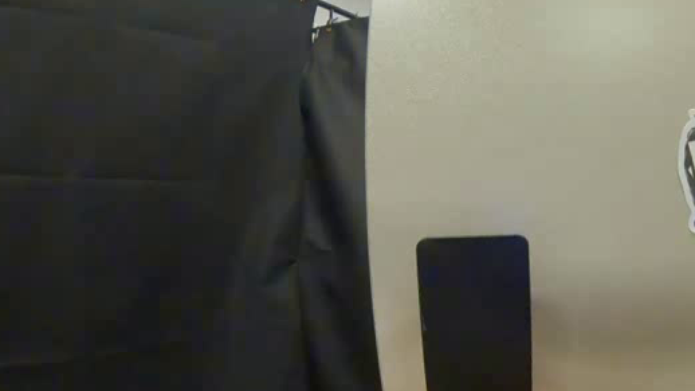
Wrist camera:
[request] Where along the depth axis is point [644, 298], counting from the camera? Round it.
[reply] In camera coordinates, point [644, 298] has a depth of 14 cm.
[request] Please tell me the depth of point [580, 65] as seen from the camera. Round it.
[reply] Measured from the camera, point [580, 65] is 16 cm away.
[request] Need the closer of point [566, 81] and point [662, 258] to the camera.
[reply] The nearer to the camera, of point [566, 81] and point [662, 258], is point [662, 258].
